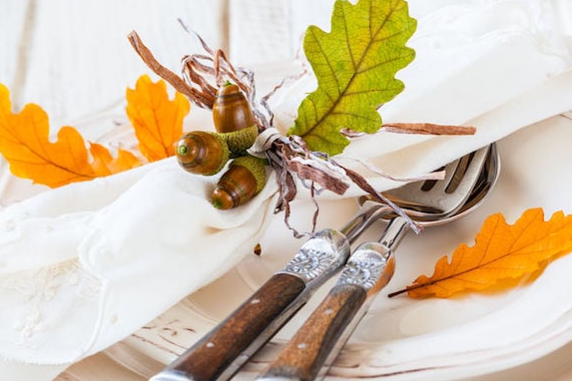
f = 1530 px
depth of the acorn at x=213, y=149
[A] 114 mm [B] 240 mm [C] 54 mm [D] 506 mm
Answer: [D] 506 mm
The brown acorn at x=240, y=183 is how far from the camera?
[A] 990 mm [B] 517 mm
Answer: [B] 517 mm
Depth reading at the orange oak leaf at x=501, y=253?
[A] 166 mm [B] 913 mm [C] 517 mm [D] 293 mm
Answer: [C] 517 mm
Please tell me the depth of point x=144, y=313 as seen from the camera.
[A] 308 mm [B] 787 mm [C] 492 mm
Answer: [C] 492 mm
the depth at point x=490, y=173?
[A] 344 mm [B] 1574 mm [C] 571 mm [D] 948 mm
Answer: [C] 571 mm
